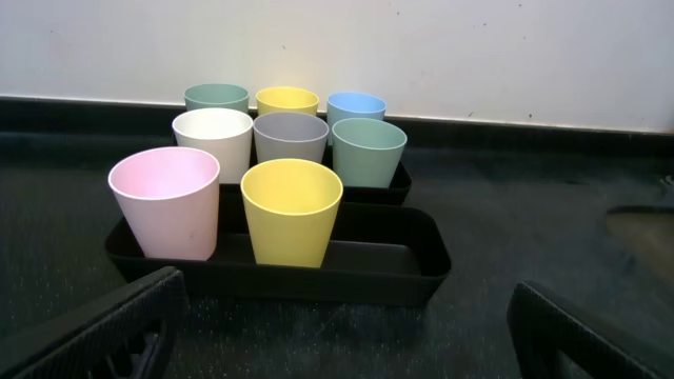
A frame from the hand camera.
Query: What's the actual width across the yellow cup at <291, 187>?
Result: 6.7 cm.
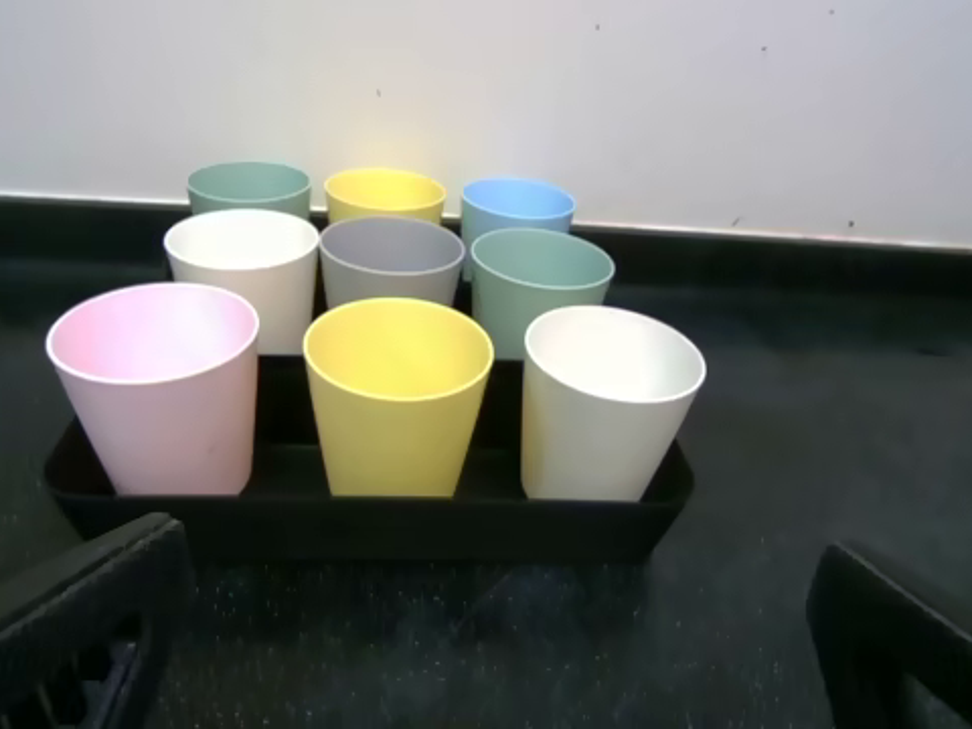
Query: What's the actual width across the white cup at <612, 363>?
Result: 7.0 cm.
